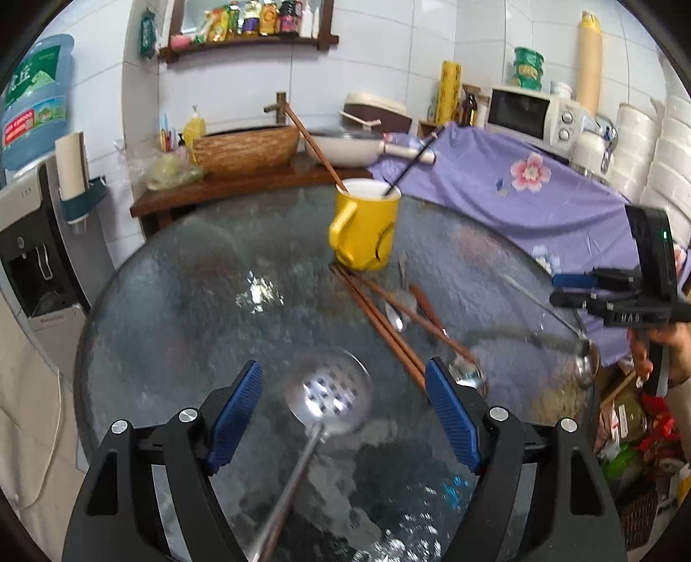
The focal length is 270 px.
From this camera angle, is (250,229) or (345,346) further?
(250,229)

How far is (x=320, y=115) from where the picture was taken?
40.25 inches

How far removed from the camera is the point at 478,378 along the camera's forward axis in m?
0.227

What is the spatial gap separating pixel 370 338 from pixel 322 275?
118 millimetres

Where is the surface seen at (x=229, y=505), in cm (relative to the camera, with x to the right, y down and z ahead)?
(-8.2, 15.2, 12.8)

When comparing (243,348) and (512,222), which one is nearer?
(243,348)

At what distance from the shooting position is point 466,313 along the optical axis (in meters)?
0.305

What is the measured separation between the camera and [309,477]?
0.156 metres

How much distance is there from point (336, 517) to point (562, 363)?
30.7cm

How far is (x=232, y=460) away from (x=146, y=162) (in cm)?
81.6

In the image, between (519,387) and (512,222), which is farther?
(512,222)

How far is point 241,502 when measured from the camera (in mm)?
132

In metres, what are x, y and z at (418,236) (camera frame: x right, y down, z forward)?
(0.133, -0.099, 0.462)

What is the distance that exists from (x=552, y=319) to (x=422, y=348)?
235 mm

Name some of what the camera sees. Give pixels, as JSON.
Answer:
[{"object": "perforated steel skimmer", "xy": [330, 391]}]

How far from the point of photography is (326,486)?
15.1 centimetres

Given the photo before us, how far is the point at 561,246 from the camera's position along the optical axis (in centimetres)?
58.3

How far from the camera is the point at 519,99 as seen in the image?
686mm
